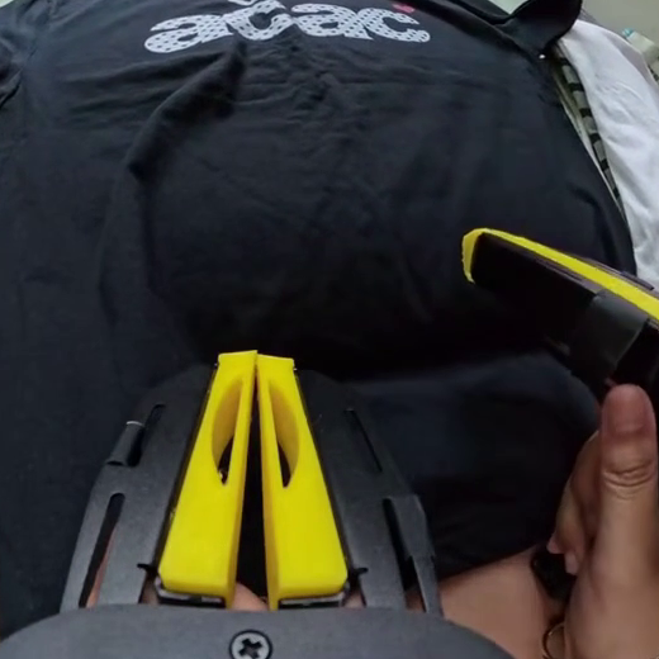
**Question:** What's the distance to the surface at [53, 331] from the camera position? Tell me briefly.
**Answer:** Its depth is about 16.6 cm.

**Question:** Which is the far one, the surface at [216, 157] or the surface at [37, 351]? Tell me briefly.
**Answer:** The surface at [216, 157] is further away.

**Question:** Where along the depth axis is the surface at [389, 141], counting from the camera? Tell me briefly.
**Answer:** Maybe 27.7 cm.

**Question:** the depth at the surface at [79, 233]? Tell me briefly.
**Answer:** About 19.2 cm.

**Question:** Could you check which is nearer to the camera, the surface at [190, 228] or the surface at [450, 251]? Tell me briefly.
**Answer:** Pretty sure it's the surface at [190, 228].

